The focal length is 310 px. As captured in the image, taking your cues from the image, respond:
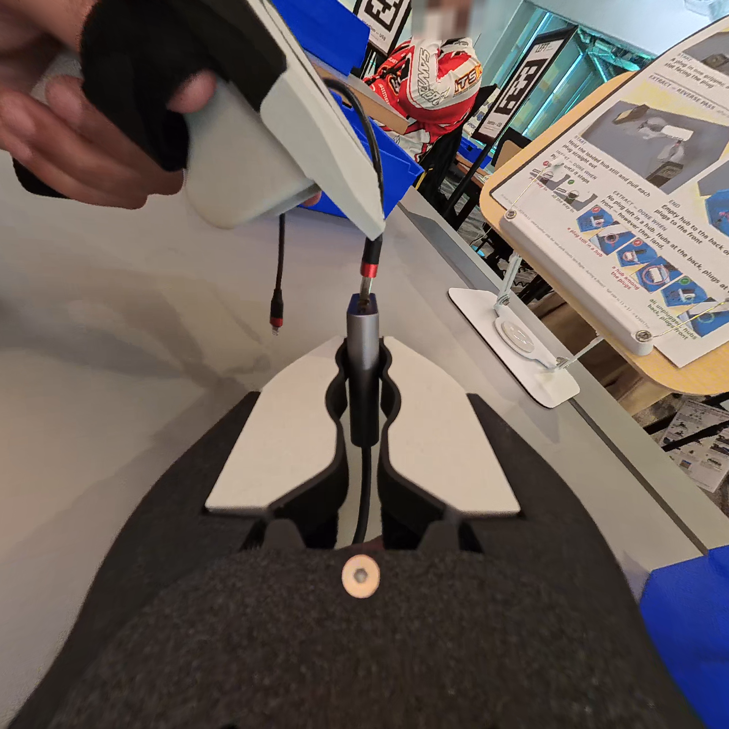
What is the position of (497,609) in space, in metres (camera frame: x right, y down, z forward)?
(0.020, 0.037, 0.046)

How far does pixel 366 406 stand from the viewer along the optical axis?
0.381ft

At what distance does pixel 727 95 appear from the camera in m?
0.314

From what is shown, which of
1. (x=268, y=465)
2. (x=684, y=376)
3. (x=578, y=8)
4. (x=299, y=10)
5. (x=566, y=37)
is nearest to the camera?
(x=268, y=465)

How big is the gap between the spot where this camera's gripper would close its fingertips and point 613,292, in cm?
32.2

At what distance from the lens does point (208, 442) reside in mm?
77

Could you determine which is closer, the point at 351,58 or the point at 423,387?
the point at 423,387

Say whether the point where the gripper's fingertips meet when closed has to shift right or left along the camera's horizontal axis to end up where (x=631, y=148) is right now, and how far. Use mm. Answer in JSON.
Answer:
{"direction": "right", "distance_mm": 297}

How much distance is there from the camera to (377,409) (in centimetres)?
12.1

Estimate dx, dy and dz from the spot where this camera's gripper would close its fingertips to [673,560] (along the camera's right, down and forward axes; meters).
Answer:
(0.324, 0.215, 0.176)

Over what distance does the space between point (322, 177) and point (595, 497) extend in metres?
0.396

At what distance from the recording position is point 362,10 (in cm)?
143.4

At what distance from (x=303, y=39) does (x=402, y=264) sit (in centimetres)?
64.9

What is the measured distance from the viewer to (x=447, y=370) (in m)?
0.338

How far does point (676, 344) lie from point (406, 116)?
4.243 ft

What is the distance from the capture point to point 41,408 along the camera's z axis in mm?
144

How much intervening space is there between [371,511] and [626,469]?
397 mm

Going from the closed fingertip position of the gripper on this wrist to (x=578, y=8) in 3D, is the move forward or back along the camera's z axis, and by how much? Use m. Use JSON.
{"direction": "forward", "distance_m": 3.941}

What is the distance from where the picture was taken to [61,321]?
0.173m

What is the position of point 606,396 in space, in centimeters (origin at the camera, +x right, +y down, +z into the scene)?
(42.5, 5.7, 53.6)

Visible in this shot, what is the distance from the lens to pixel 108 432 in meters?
0.151

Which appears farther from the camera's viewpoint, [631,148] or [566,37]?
[566,37]

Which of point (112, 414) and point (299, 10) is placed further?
point (299, 10)

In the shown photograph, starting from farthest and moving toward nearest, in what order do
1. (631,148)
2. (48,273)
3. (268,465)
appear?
(631,148) > (48,273) > (268,465)

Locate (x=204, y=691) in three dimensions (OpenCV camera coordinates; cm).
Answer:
(-2.0, 4.1, 3.8)

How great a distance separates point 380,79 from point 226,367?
149.5cm
